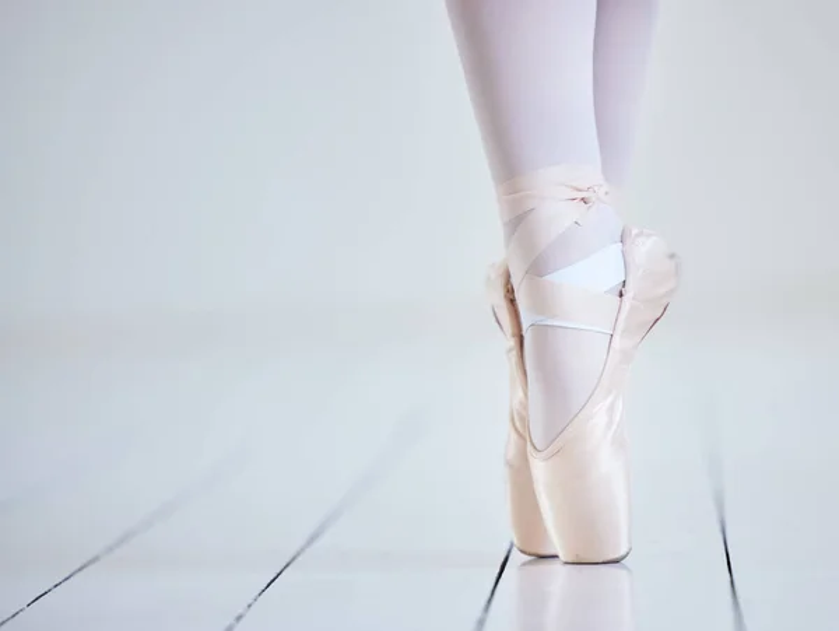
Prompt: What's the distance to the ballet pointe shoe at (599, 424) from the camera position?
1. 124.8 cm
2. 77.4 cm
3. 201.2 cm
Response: 1.

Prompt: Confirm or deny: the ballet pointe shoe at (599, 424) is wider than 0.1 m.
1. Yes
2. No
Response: 2.

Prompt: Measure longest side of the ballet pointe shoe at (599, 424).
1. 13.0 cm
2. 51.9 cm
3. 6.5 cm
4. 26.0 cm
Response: 4.

